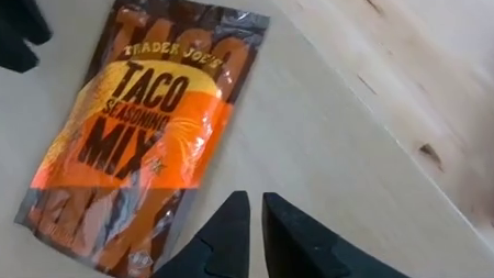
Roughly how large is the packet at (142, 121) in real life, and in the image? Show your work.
Real span ≈ 12.5 cm
Endpoints: (81, 261), (195, 3)
Span in pixels = √((195 − 81)² + (261 − 3)²) = 282 px
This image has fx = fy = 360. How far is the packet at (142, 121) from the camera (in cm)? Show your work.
Distance = focal length × real span / span in pixels = 360 × 12.5 / 282 = 16.0 cm
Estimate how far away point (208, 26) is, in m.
0.165
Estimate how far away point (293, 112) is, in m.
0.149
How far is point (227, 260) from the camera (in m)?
0.064
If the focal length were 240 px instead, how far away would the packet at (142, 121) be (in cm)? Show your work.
Distance = focal length × real span / span in pixels = 240 × 12.5 / 282 = 10.6 cm
